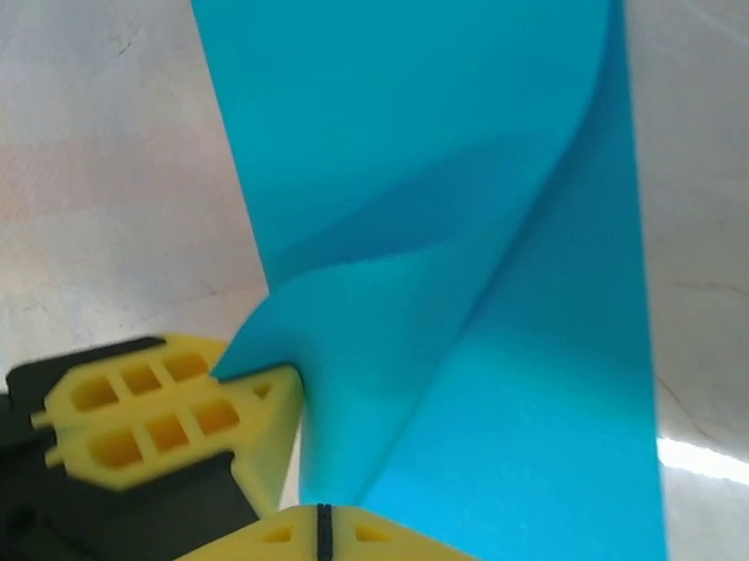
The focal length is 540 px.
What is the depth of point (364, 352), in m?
0.13
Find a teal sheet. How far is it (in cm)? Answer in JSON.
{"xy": [431, 151], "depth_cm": 11.0}
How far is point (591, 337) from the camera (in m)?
0.10
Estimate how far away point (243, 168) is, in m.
0.15
